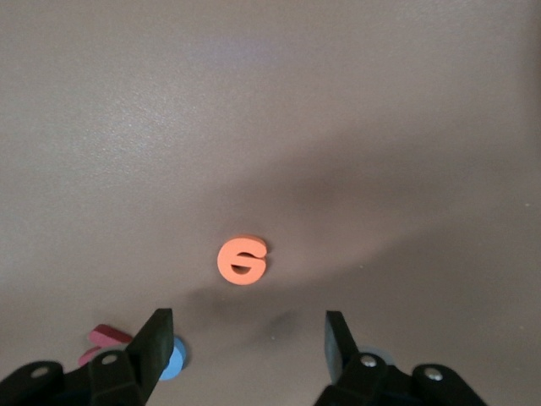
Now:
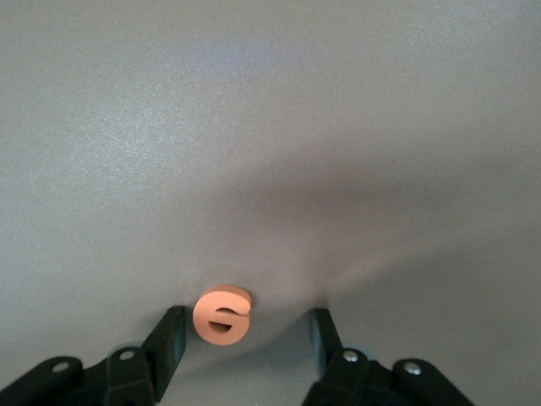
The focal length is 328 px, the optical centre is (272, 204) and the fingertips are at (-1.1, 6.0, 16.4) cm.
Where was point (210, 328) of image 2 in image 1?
[233, 270]
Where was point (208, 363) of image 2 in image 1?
[231, 301]
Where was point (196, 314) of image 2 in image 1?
[220, 258]
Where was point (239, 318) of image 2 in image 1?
[257, 261]
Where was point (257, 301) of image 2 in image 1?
[272, 247]
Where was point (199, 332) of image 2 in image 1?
[223, 274]
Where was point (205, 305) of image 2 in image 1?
[228, 250]
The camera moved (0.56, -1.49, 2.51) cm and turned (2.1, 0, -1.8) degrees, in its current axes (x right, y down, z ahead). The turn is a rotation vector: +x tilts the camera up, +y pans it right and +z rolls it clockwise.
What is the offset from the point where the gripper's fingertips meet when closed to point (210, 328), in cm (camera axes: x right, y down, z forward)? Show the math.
Same point in image 1: (233, 270)
Lens distortion: small
With the camera's turn undone = (233, 270) rotated by (-2.1, 0, 1.8) degrees = (230, 281)
Parallax in y = 281 - 328 = -47 px
Pixels from centre = 281 - 204 = 77 px
Depth = (focal length × move down - pixels from centre × move ahead) / parallax = (328 × (-1.49) - 77 × 2.51) / (-47) = (-488.72 - 193.27) / (-47) = -681.99 / (-47) = 14.5 cm
Right of the camera = (x - centre x) × depth / focal length = (210 - 272) × 14.5 / 328 = -2.7 cm
Down from the camera = (y - centre y) × depth / focal length = (328 - 204) × 14.5 / 328 = 5.5 cm
From the fingertips = (right, down, depth) - fingertips = (-2.7, 5.5, 14.5) - (-1.1, 6.0, 16.4) = (-1.6, -0.5, -1.9) cm
Would closing now pinch that exact spot? yes
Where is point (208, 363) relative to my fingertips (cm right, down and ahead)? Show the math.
Same point in image 1: (231, 301)
Lens distortion: small
With the camera's turn undone = (231, 301) rotated by (-2.1, 0, 1.8) degrees = (227, 313)
Parallax in y = 313 - 363 = -50 px
Pixels from centre = 313 - 204 = 109 px
Depth = (focal length × move down - pixels from centre × move ahead) / parallax = (328 × (-1.49) - 109 × 2.51) / (-50) = (-488.72 - 273.59) / (-50) = -762.31 / (-50) = 15.2 cm
Right of the camera = (x - centre x) × depth / focal length = (208 - 272) × 15.2 / 328 = -3.0 cm
Down from the camera = (y - centre y) × depth / focal length = (363 - 204) × 15.2 / 328 = 7.4 cm
From the fingertips = (right, down, depth) - fingertips = (-3.0, 7.4, 15.2) - (-1.1, 6.0, 16.4) = (-1.9, 1.4, -1.2) cm
Would closing now pinch that exact spot? maybe
